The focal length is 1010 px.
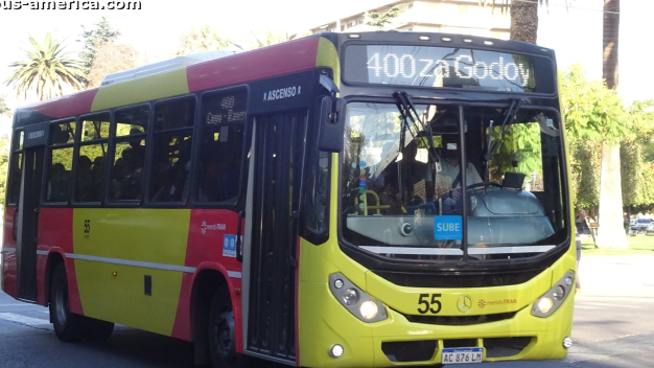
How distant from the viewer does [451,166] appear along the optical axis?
783 centimetres

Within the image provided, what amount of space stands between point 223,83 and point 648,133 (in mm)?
59473

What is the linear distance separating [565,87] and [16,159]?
17841 mm

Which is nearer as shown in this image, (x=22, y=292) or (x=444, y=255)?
(x=444, y=255)

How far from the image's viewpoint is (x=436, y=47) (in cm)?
812

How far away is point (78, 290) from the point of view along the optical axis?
12136 millimetres

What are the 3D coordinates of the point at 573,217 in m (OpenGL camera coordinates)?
(2.02, -0.28, -8.28)

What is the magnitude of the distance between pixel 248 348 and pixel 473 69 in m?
2.99

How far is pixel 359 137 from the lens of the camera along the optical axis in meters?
7.76

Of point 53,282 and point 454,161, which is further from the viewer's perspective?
point 53,282

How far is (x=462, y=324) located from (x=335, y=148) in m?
1.71

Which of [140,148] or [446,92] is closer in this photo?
[446,92]

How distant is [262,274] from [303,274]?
72 cm

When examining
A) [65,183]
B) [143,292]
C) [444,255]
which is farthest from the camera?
[65,183]

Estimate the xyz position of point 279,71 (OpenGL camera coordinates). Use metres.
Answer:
(-0.40, 0.95, -8.55)

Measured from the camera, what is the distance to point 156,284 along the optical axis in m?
10.2

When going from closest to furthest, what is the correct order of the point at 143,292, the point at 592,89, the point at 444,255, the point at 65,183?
the point at 444,255 < the point at 143,292 < the point at 65,183 < the point at 592,89

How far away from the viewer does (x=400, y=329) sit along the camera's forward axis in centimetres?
754

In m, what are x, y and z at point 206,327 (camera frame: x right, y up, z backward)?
(-1.14, -1.35, -9.45)

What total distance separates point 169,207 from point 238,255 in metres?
1.62

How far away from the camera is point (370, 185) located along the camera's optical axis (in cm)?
771

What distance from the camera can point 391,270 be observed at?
757cm

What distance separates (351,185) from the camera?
7696mm
